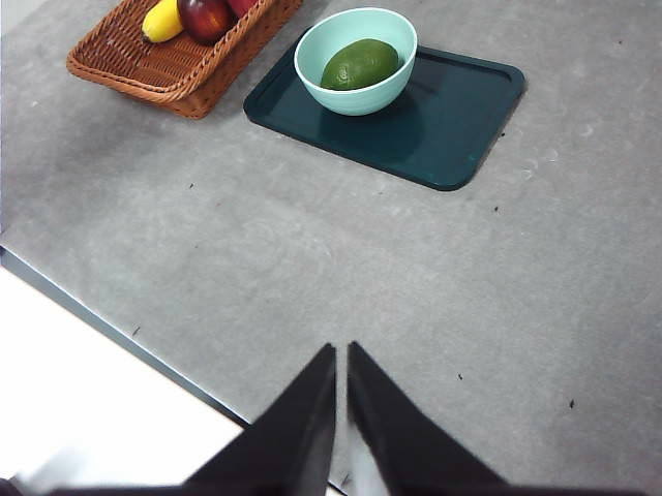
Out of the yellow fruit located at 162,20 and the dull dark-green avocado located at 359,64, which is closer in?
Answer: It looks like the dull dark-green avocado is nearer.
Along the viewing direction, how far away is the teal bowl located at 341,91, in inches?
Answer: That's 16.7 inches.
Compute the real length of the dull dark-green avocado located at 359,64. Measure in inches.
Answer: Around 3.0 inches long.
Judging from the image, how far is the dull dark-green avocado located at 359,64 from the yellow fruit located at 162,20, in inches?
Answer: roughly 10.8 inches
